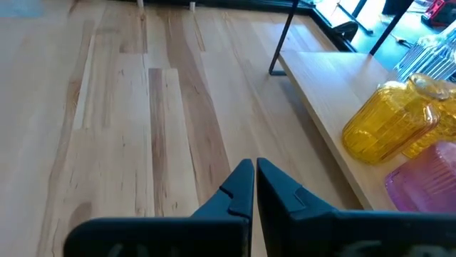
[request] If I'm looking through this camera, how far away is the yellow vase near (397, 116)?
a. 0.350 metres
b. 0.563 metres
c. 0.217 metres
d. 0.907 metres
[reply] c. 0.217 metres
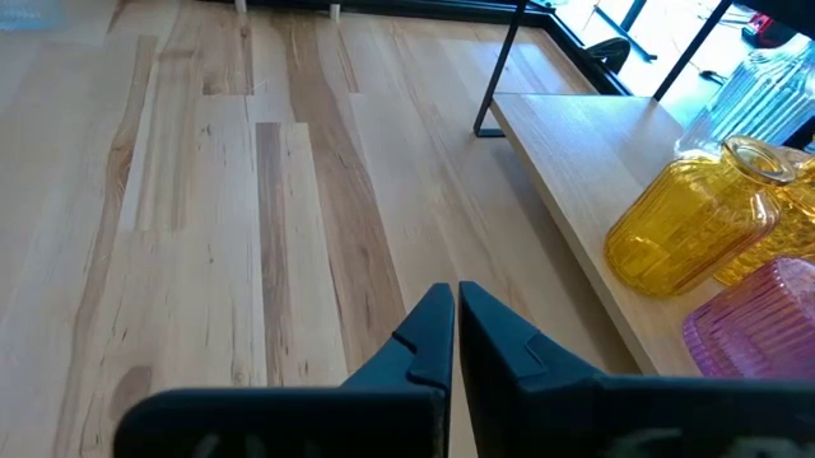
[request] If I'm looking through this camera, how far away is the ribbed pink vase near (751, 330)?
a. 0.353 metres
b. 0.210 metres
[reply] b. 0.210 metres
